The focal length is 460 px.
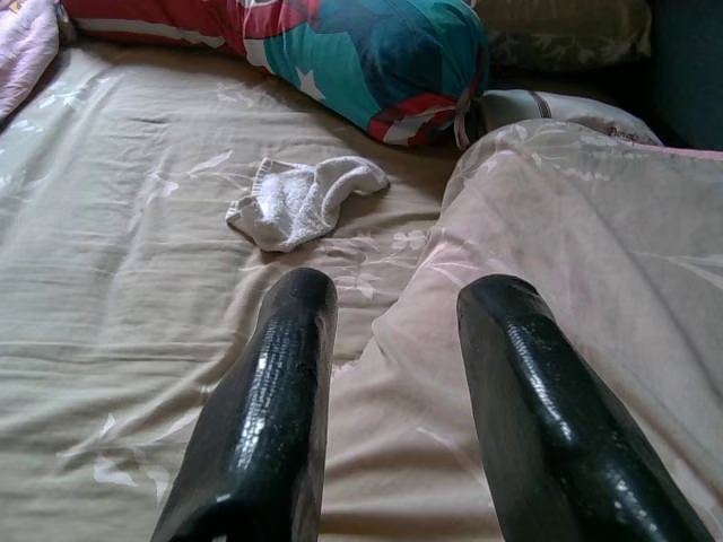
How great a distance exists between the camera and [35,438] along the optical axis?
0.369 metres

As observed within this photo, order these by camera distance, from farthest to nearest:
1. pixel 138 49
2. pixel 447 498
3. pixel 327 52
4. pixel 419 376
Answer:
pixel 138 49
pixel 327 52
pixel 419 376
pixel 447 498

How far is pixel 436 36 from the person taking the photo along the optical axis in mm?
554

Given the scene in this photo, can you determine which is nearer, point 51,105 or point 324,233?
point 324,233

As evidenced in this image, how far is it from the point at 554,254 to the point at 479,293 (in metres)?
0.335

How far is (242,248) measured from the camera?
53.2cm

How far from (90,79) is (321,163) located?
0.488 metres

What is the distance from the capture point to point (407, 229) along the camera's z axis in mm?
569

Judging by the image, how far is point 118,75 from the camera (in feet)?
2.559

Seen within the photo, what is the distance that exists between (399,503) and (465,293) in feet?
0.633

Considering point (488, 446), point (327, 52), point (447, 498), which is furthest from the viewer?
point (327, 52)

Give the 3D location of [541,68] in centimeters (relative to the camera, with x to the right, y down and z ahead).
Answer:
(30.9, -36.6, 80.1)

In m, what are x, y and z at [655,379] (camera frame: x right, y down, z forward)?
(0.191, 0.071, 0.299)

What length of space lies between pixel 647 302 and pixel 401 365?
19.8 cm

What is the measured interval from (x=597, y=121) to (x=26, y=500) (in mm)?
775

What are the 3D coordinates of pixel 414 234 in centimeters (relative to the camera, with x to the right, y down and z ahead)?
(5.7, -4.8, 56.4)

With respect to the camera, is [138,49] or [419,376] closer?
[419,376]

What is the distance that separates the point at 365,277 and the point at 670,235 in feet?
0.984

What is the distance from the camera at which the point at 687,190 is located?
445mm

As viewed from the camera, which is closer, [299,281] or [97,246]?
[299,281]

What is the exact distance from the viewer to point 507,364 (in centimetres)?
7.1

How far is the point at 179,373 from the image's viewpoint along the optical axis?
41.8cm

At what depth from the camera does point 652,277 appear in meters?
0.369
